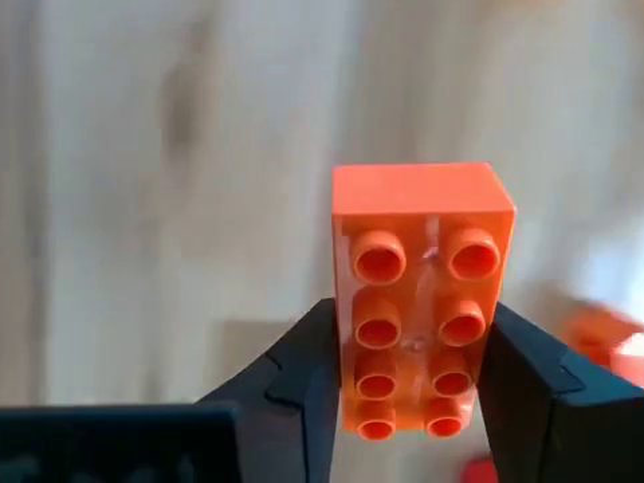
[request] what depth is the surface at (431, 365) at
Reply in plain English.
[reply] 88 millimetres.
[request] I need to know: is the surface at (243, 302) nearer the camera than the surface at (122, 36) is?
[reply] no
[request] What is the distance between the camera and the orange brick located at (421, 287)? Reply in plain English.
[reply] It's about 78 millimetres away.
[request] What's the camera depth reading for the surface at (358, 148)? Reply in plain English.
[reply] It's 167 millimetres away.
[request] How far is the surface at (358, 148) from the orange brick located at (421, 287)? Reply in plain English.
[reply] Close to 99 millimetres.
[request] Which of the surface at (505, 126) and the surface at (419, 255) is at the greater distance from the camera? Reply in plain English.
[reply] The surface at (505, 126) sits farther back.
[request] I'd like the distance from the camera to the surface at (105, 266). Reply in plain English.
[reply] Looks like 157 millimetres.
